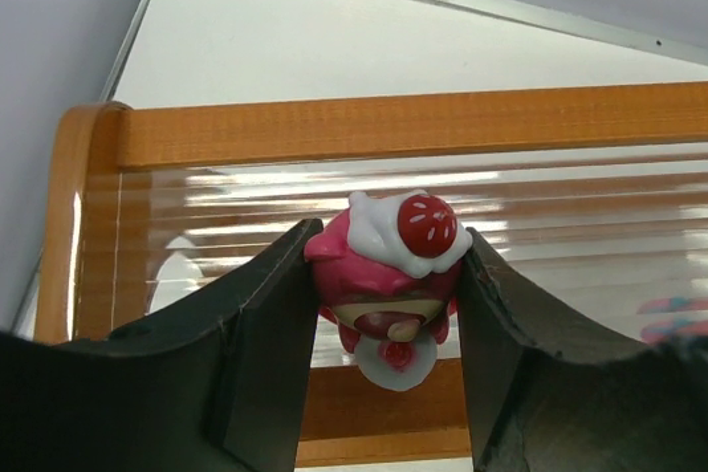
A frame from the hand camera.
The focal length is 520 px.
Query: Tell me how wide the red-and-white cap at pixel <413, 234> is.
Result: 1.8 centimeters.
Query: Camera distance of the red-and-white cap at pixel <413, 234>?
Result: 11.3 centimeters.
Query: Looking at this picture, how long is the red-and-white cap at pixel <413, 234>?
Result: 2.8 centimeters.
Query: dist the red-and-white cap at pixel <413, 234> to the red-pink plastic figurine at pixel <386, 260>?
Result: 0.9 centimeters.
